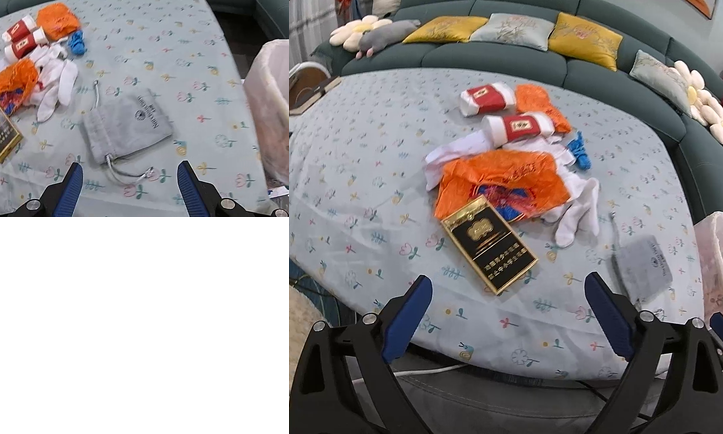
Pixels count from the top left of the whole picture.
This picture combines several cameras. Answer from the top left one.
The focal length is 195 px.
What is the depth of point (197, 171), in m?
0.195
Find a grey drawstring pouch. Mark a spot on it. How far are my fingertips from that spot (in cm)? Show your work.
Where the fingertips would meet: pixel (131, 171), depth ~ 12.9 cm
Grey drawstring pouch: pixel (125, 125), depth ~ 22.9 cm
Forward = object depth - fingertip depth = 22.9 - 12.9 = 10.0 cm
Right of the fingertips ~ -0.6 cm
Down from the fingertips ~ -2.7 cm
Total distance = sqrt(forward**2 + right**2 + down**2) = sqrt(10.0**2 + (-0.6)**2 + (-2.7)**2) = 10.4 cm
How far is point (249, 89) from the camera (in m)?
0.261
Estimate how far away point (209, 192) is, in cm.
8.3
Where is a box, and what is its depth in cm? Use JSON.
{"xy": [2, 131], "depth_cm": 23.8}
